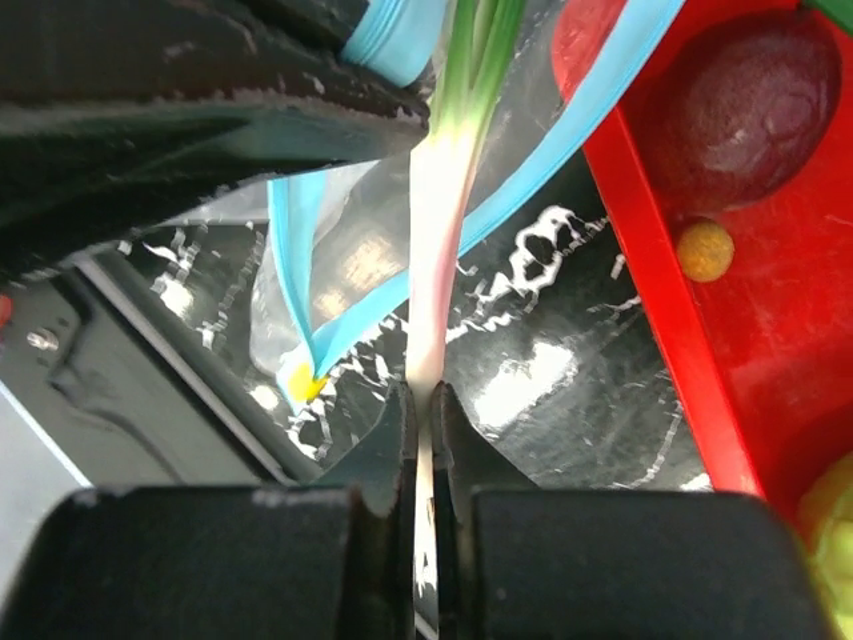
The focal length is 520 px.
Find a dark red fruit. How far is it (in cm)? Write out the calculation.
Location: (760, 107)
Endpoints: (710, 28), (773, 192)
Size in pixels = √((773 − 710)² + (192 − 28)²) = 176 px
Actual size ≈ 5.7 cm
Depth = focal length × actual size / size in pixels = 520 × 5.7 / 176 = 16.8 cm
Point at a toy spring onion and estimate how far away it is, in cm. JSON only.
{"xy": [440, 227], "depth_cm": 12.6}
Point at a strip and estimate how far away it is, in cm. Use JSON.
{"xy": [587, 120], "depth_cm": 15.0}
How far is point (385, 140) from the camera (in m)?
0.084
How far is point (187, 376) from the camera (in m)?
0.330
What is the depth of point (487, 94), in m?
0.116
